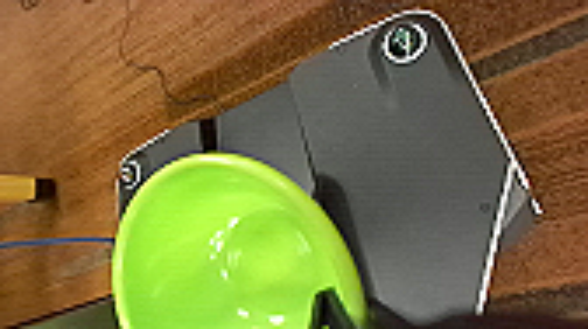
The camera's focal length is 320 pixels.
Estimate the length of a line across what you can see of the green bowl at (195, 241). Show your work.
Physical span ~ 10.0 cm
Edge pixels: (117, 241), (341, 241)
Apparent span = 341 - 117 = 224 px
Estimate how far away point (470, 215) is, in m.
0.357
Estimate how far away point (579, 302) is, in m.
0.541
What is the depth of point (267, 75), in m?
0.803
